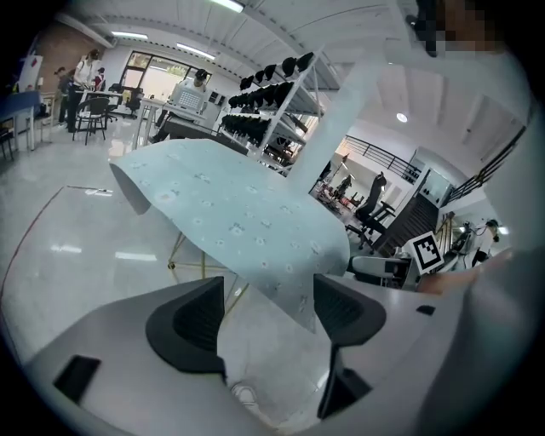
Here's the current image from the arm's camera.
How far back from pixel (284, 163) is pixel (381, 153) along the optical axis in m?

That's about 1.93m.

Tell me how far into the scene pixel (340, 111) sits, measured from the camera. (in m)

It's about 1.02m away.

From where the camera stands, is pixel (329, 112) or pixel (373, 159) closer?

Pixel (329, 112), by the look of it.

Tell me the distance between the camera and pixel (297, 179). (in m)

It's roughly 1.40m from the lens.

How much is the distance from pixel (329, 112) to pixel (340, 111) in m?

Estimated: 0.11m.

